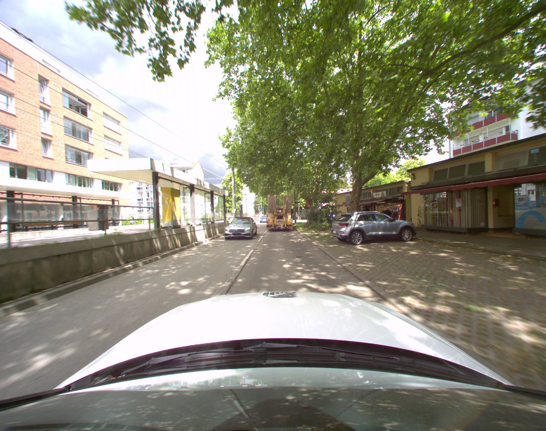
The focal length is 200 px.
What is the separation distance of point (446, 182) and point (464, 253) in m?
5.61

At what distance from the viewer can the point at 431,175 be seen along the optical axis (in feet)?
43.2

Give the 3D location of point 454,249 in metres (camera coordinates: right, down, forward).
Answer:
(6.66, 1.29, 7.68)

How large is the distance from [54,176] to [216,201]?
1692 cm

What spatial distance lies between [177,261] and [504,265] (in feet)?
31.4

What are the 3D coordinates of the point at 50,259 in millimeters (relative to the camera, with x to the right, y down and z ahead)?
(-4633, 906, 4180)

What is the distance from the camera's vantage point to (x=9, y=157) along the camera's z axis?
52.8 ft

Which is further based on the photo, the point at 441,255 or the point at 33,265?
the point at 441,255

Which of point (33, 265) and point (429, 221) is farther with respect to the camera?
point (429, 221)

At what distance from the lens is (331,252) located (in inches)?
329

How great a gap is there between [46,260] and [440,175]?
1741cm

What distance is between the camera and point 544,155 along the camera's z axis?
8289 millimetres

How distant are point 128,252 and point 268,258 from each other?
4506mm

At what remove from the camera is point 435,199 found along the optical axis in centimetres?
1216

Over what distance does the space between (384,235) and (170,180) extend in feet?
35.1

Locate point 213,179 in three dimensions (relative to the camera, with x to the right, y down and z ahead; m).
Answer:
(-7.32, -3.95, 23.56)

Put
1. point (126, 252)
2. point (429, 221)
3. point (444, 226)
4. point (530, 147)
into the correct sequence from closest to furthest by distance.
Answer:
1. point (126, 252)
2. point (530, 147)
3. point (444, 226)
4. point (429, 221)

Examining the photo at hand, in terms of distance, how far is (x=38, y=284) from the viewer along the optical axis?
155 inches

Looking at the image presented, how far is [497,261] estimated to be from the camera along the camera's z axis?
18.8 ft

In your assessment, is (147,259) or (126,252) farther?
(147,259)

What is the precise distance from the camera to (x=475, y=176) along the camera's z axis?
1073cm

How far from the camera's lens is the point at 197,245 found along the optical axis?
35.7 ft

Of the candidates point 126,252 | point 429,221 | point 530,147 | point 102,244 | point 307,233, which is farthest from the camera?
point 307,233
